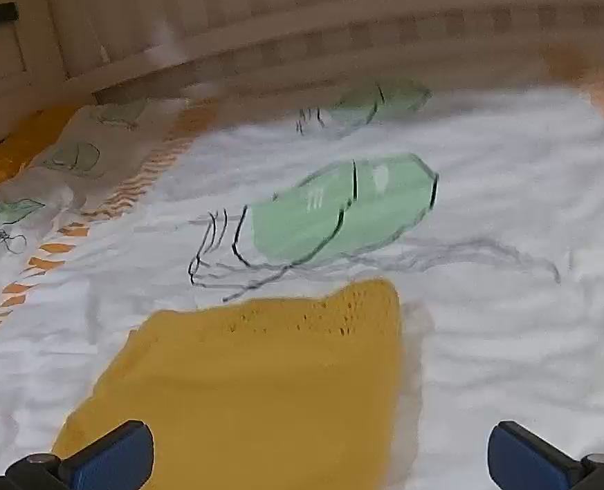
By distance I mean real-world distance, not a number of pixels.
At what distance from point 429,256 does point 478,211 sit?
0.088 metres

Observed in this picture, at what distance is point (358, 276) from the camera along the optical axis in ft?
1.385

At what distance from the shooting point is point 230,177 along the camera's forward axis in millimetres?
786

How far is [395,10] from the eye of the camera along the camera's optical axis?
113.1 cm

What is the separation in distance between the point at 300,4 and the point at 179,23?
12.83 inches

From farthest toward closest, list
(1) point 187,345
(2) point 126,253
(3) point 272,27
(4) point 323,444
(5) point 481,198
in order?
(3) point 272,27 → (2) point 126,253 → (5) point 481,198 → (1) point 187,345 → (4) point 323,444

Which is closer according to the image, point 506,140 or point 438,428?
point 438,428

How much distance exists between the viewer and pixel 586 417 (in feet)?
0.705

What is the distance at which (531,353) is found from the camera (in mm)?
274

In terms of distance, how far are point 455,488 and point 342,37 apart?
1187 mm

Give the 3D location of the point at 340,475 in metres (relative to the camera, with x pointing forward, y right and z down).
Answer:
(0.211, 0.016, 0.101)

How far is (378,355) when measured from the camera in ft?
0.910

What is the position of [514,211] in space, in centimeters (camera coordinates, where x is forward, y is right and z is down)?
(44.9, 19.5, -3.5)

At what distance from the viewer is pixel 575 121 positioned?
64.9 cm

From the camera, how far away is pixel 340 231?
1.708 ft

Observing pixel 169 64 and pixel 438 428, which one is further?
pixel 169 64

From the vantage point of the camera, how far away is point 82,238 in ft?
2.218

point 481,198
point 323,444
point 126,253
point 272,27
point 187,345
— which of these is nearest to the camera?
point 323,444

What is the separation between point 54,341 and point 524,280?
40.9 cm

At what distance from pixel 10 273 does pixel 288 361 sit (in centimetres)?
55.8

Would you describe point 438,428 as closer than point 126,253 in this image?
Yes

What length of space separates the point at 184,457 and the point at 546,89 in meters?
0.852

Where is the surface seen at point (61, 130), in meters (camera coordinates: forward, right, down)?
(1.144, -0.584, -0.291)
